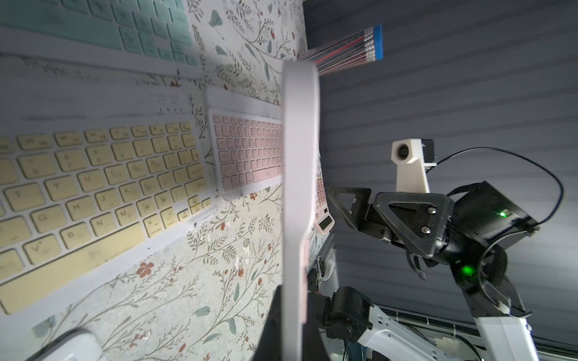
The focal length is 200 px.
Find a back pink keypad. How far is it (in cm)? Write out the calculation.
Location: (250, 140)
Opposite edges: (247, 119), (251, 183)
Apparent size = sqrt((251 - 247)^2 + (183 - 119)^2) = 64 px
True size: about 10.0 cm
Distance from the camera = focal length * true size / apparent size = 200 * 10.0 / 64 = 31.2 cm
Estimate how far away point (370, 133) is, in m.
0.612
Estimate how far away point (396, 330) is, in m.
0.389
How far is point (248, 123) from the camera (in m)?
0.336
